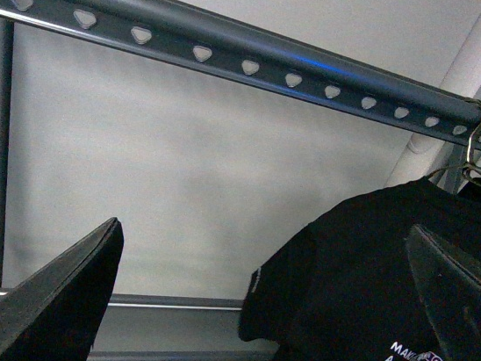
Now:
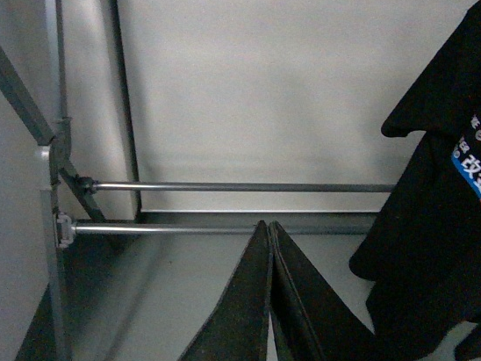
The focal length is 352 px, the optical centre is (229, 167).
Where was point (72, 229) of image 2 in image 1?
out of view
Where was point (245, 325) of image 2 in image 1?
on the gripper
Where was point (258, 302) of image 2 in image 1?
on the gripper
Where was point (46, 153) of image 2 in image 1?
out of view
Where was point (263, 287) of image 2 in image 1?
on the gripper
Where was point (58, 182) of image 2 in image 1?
out of view
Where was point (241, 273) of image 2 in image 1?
on the gripper
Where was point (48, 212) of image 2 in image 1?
out of view
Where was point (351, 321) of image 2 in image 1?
on the gripper
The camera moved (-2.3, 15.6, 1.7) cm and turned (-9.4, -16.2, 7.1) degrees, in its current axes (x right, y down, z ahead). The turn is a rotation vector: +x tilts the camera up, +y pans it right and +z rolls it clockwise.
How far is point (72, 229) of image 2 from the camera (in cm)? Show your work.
Same point in image 1: out of view, so can't triangulate
Depth by eye: about 87.7 cm
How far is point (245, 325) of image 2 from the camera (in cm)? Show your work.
Same point in image 1: it moves with the camera, so can't triangulate
Depth by eye: about 6.3 cm
